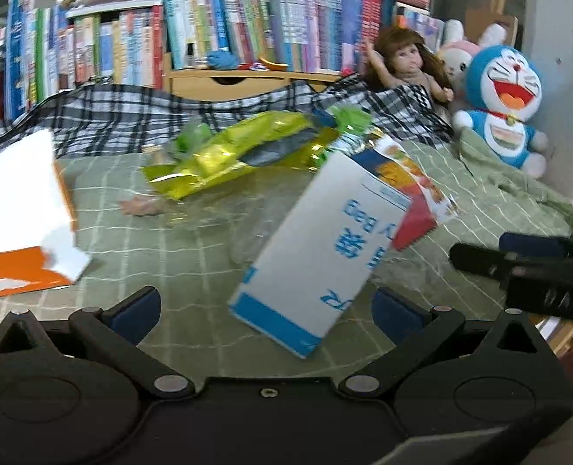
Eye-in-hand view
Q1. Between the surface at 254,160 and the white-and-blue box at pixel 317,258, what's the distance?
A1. Roughly 8.8 cm.

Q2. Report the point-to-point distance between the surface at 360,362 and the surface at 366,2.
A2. Roughly 78.1 cm.

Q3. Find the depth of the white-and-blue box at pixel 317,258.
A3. Roughly 19.2 cm.

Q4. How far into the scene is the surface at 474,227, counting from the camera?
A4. Roughly 31.7 cm.

